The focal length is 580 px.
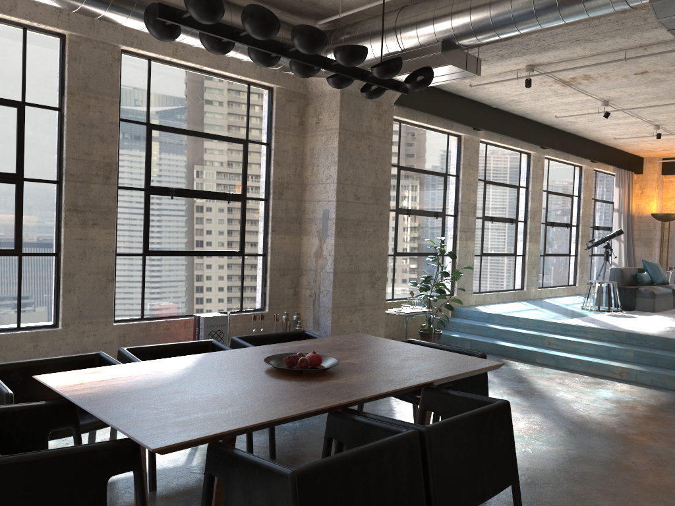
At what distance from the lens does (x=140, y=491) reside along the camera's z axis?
2339mm

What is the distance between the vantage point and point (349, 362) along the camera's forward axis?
11.8 ft

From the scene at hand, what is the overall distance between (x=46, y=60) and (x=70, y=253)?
1.64m

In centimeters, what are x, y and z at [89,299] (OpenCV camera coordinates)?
(-222, 41, 522)

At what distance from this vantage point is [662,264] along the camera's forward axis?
14251mm

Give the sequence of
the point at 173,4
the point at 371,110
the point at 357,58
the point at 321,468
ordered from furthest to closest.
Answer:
the point at 371,110 → the point at 173,4 → the point at 357,58 → the point at 321,468

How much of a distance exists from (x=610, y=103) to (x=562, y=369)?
14.0 ft

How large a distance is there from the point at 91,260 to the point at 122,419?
3198 millimetres

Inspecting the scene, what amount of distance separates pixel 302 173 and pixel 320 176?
295mm

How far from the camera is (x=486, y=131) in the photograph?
9.47 m

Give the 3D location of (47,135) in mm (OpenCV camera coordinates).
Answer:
(-2468, -1000, 4968)

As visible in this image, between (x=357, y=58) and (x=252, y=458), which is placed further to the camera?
(x=357, y=58)

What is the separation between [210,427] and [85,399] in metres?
0.70

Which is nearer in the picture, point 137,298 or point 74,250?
point 74,250

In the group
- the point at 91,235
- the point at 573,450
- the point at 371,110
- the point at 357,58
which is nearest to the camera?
the point at 357,58

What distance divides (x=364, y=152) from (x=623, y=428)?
3844 millimetres

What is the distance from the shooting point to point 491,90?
832cm

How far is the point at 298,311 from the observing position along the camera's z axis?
6.94 metres

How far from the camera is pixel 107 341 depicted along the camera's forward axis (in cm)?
535

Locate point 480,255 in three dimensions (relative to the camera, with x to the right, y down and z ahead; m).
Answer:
(2.38, 0.04, 9.76)

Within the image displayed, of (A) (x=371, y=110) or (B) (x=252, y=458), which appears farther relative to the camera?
(A) (x=371, y=110)

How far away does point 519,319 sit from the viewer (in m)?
8.31

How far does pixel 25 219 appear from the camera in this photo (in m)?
4.89
